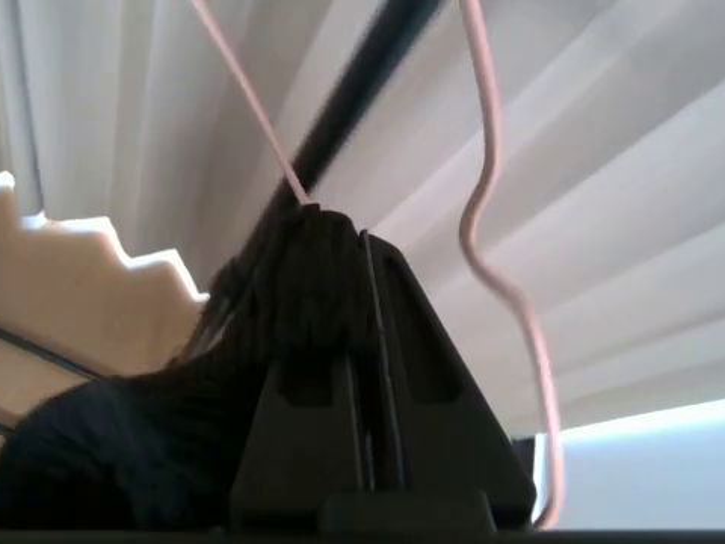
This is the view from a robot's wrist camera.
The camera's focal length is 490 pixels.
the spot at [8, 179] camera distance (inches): 43.1
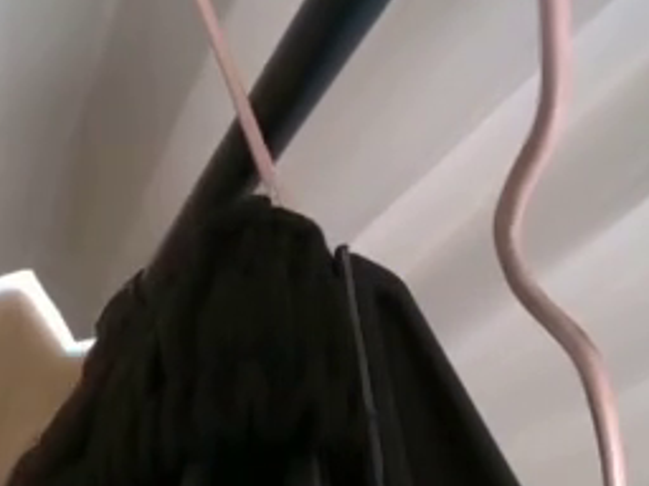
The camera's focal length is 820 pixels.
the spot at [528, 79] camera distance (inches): 27.3
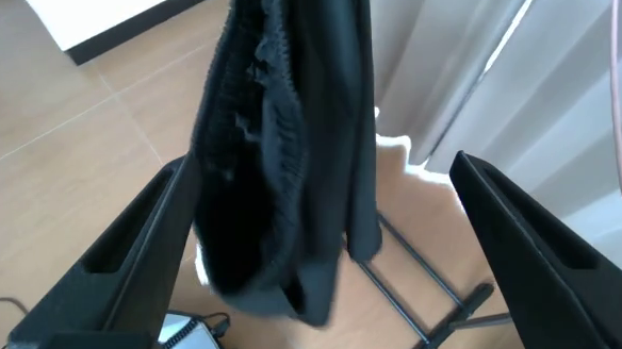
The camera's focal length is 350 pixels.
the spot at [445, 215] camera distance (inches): 49.3
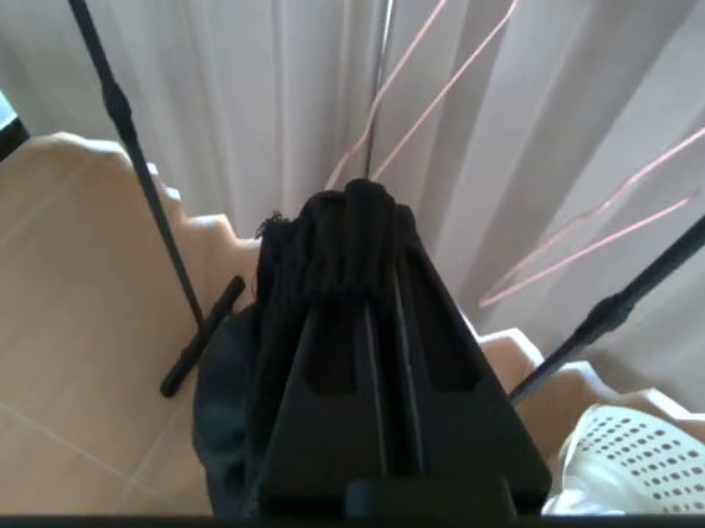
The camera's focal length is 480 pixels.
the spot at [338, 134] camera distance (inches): 42.5
